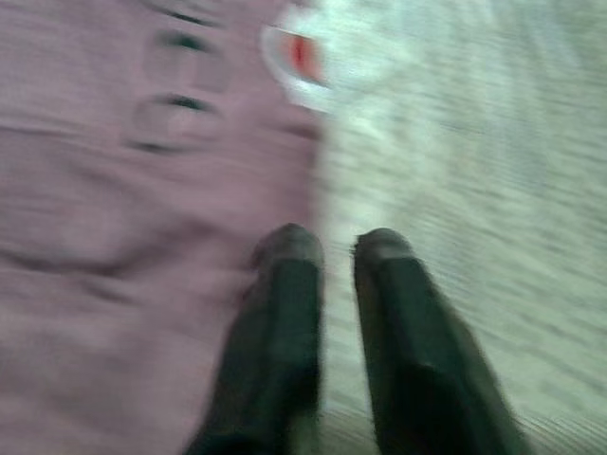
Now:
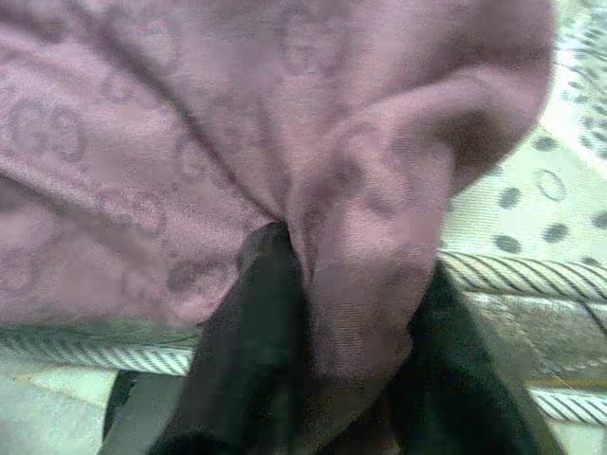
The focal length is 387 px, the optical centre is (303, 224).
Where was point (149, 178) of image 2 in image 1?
[79, 362]
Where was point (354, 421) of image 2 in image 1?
out of view
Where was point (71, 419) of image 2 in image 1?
out of view
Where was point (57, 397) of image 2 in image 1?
out of view
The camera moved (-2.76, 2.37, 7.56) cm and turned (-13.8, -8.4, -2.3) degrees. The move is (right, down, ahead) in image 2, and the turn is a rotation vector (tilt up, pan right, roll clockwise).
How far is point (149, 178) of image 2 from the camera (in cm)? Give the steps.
In image 1: (79, 362)
Lens distortion: small
Without the rotation = (79, 362) rotated by (13.8, 8.4, 2.3) degrees = (155, 251)
Disparity in y = 251 − 178 = 73 px
Pixels from centre = 251 − 224 = 27 px
Depth = (focal length × move down − pixels from centre × move ahead) ÷ disparity = (387 × 2.37 − 27 × 7.56) ÷ 73 = (917.19 − 204.12) ÷ 73 = 713.07 ÷ 73 = 9.8 cm
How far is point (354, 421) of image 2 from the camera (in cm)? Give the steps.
In image 1: out of view, so can't triangulate
Depth ≈ 6.5 cm
